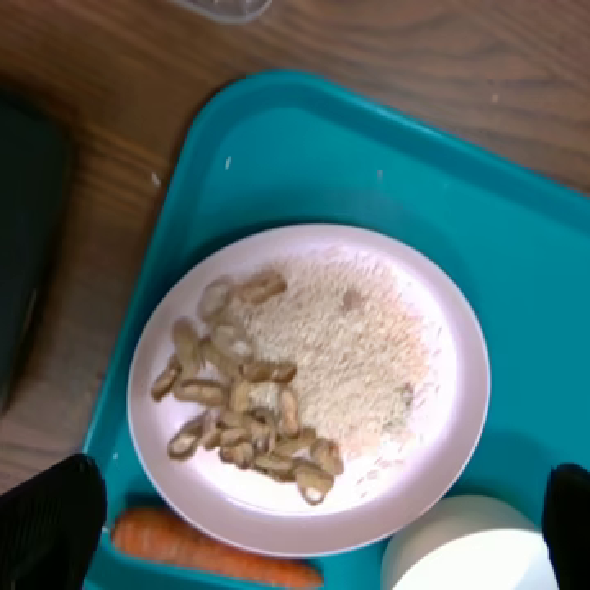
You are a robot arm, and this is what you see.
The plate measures 18.6 cm across.
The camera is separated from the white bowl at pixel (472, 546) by 27.8 cm.
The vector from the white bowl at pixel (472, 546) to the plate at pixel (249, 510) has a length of 12.2 cm.
